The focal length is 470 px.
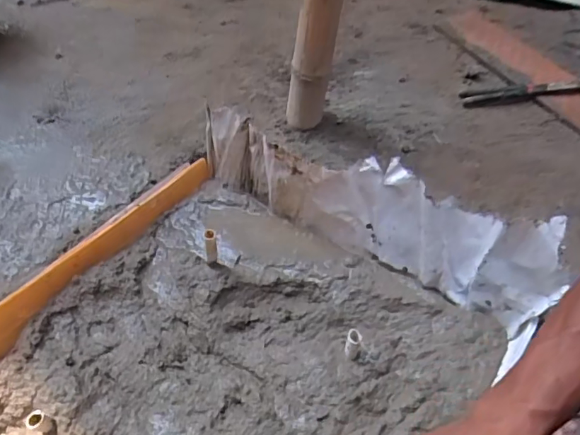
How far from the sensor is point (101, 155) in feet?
2.666

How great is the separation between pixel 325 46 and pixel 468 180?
0.315 metres

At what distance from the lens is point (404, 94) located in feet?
2.965

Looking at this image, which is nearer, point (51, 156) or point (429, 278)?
point (429, 278)

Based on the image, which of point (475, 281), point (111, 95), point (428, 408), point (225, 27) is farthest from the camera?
point (225, 27)

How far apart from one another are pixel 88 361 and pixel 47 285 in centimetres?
12.3

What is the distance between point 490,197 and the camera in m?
0.754

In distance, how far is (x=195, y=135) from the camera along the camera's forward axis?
84.1cm

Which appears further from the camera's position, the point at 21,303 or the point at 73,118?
the point at 73,118

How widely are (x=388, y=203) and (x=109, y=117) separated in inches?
22.06

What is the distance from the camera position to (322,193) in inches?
26.37

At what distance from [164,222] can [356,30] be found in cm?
65.4

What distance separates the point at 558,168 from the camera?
2.567 feet

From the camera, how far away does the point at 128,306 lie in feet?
2.140

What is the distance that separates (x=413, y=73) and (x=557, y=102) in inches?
10.37

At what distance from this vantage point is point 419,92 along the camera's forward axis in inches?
35.64

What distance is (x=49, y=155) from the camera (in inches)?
32.01

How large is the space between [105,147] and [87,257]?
234mm

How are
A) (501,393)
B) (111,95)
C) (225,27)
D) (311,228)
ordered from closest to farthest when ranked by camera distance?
(501,393) → (311,228) → (111,95) → (225,27)

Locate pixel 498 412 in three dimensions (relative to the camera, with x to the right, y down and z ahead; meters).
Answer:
(0.159, 0.150, 0.370)

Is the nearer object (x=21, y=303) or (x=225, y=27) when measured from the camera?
(x=21, y=303)

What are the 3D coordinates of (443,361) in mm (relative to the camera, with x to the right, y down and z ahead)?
(184, 173, 577)

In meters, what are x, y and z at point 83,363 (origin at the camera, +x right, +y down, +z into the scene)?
(-0.266, 0.186, 0.599)
